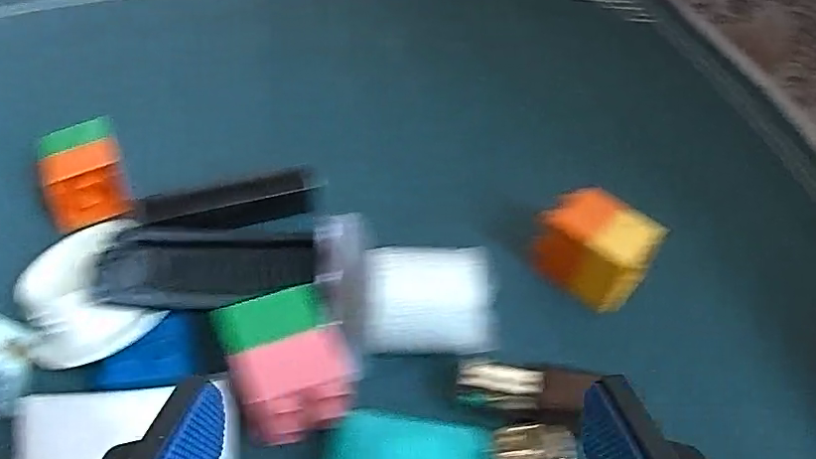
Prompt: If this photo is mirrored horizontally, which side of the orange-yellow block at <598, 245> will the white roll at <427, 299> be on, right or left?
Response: Right

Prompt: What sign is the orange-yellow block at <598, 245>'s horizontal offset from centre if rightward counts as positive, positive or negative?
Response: Positive

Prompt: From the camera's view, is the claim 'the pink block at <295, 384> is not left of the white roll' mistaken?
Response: Yes

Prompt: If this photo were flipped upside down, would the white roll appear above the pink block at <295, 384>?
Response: No

